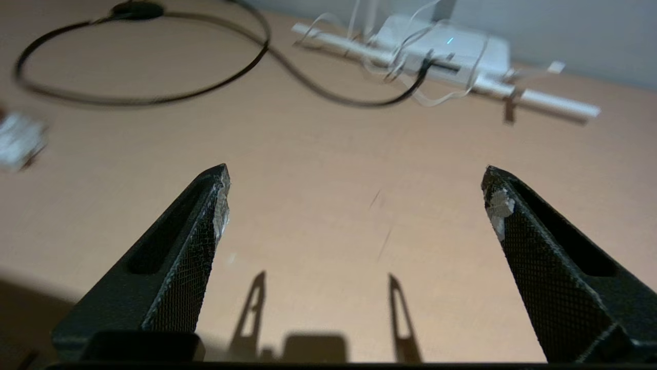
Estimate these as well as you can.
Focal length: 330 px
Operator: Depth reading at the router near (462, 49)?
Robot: In this image, the depth of the router near (462, 49) is roughly 530 mm.
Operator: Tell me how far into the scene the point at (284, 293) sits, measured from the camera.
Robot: The distance between the lens and the point at (284, 293) is 288 mm.
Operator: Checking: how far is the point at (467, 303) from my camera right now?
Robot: From where the picture was taken, the point at (467, 303) is about 290 mm away.
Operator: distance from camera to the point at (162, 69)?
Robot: The point at (162, 69) sits 516 mm from the camera.
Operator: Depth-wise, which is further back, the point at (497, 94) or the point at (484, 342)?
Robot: Depth comparison of the point at (497, 94) and the point at (484, 342): the farther is the point at (497, 94).
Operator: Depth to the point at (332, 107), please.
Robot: In this image, the depth of the point at (332, 107) is roughly 475 mm.
